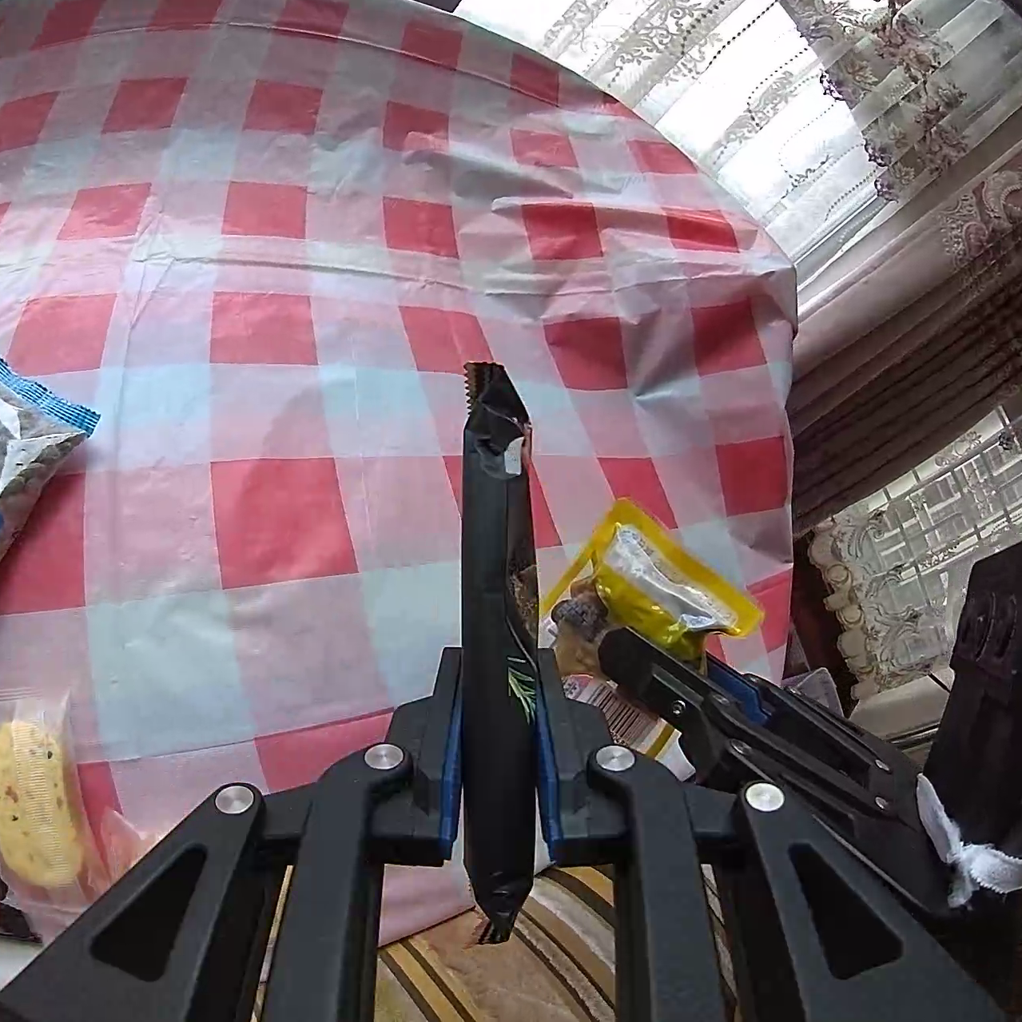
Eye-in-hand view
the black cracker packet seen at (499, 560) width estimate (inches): 0.6
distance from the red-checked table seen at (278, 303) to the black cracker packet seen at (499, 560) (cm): 21.6
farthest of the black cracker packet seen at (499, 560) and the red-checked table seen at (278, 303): red-checked table
